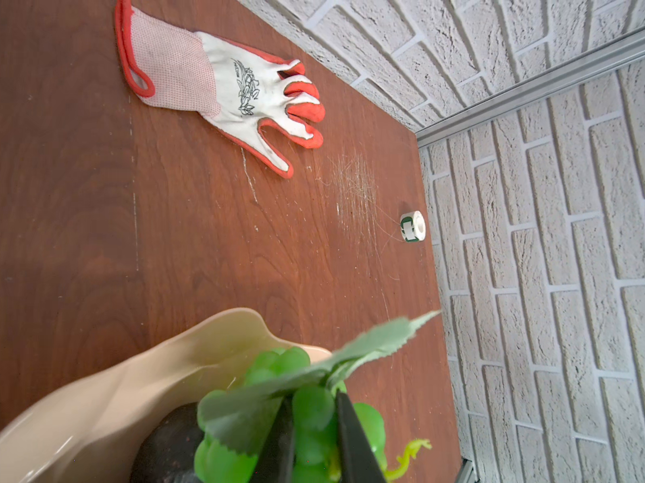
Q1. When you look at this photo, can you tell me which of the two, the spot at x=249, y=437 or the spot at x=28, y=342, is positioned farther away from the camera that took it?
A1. The spot at x=28, y=342.

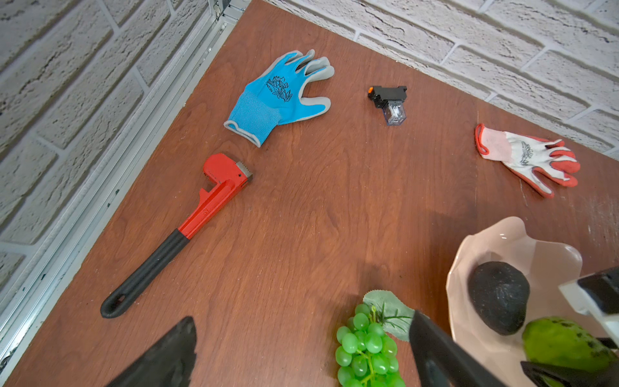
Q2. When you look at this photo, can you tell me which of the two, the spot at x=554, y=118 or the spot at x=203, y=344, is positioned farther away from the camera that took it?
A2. The spot at x=554, y=118.

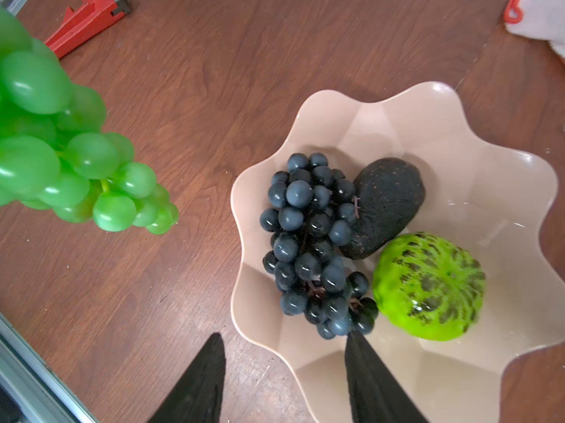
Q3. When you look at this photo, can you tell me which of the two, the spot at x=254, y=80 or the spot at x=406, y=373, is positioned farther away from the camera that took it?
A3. The spot at x=254, y=80.

